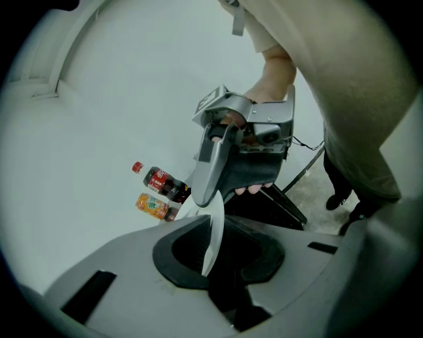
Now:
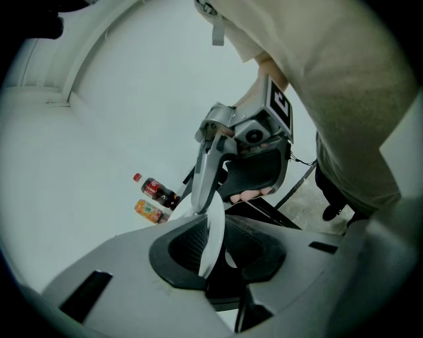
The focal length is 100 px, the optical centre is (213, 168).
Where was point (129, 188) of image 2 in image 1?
[127, 179]
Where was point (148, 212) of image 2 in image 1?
[153, 208]
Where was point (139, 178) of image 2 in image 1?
[140, 168]
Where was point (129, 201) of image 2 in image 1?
[128, 194]
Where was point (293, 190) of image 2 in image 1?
[297, 178]
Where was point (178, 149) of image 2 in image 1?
[181, 133]
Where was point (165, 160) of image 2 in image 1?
[166, 146]
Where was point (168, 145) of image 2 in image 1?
[169, 128]
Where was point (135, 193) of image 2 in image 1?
[135, 185]
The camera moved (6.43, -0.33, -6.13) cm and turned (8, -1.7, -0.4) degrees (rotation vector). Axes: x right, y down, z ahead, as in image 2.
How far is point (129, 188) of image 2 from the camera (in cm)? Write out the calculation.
Same point in image 1: (127, 179)
Lens distortion: too large to triangulate
Depth: about 52.2 cm
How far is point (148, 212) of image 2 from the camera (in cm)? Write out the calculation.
Same point in image 1: (153, 208)
Lens distortion: too large to triangulate
Depth: about 34.0 cm
